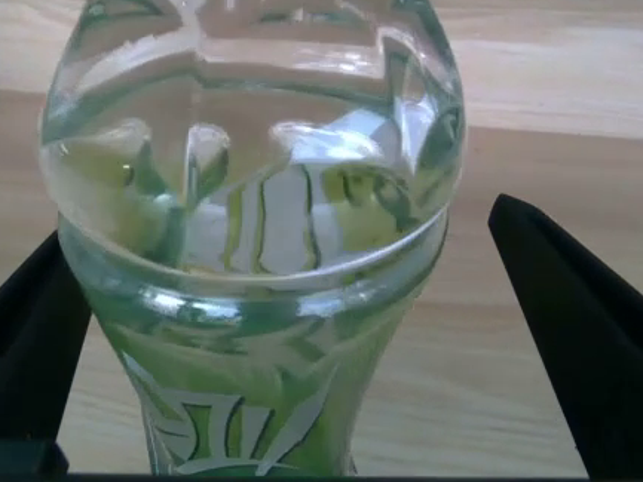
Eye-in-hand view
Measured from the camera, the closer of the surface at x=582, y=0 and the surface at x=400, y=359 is the surface at x=400, y=359.
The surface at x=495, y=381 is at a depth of 9.2 inches.
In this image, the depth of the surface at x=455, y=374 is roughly 9.3 inches.
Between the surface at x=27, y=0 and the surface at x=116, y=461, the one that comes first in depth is the surface at x=116, y=461.
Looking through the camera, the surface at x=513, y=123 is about 16.1 inches away.
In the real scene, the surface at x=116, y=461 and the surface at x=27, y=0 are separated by 15.6 inches, point to point.
